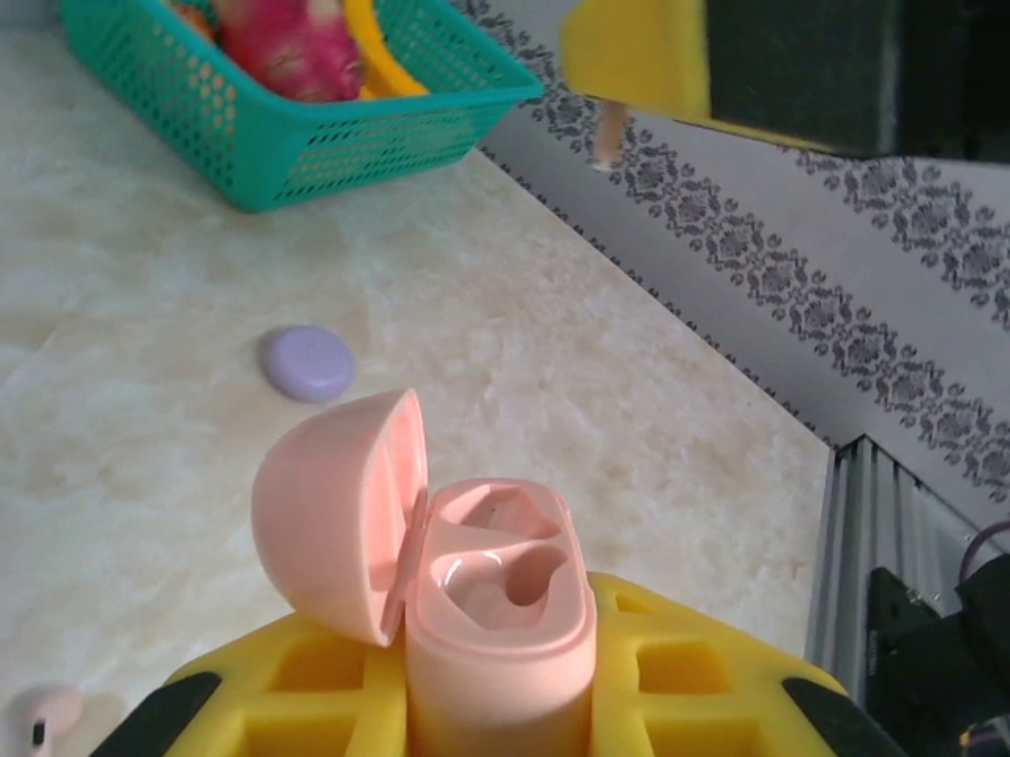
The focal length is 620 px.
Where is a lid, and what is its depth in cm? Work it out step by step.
Location: (341, 484)
Edges: (340, 406), (340, 633)
Span in pixels = 633 - 406 = 227 px
Physical span: about 2.8 cm
Depth = focal length * physical span / span in pixels = 620 * 2.8 / 227 = 7.6 cm
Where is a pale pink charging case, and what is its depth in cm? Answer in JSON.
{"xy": [482, 568], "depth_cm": 8.0}
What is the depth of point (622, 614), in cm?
7.9
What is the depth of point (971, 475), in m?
0.652
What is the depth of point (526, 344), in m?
0.491
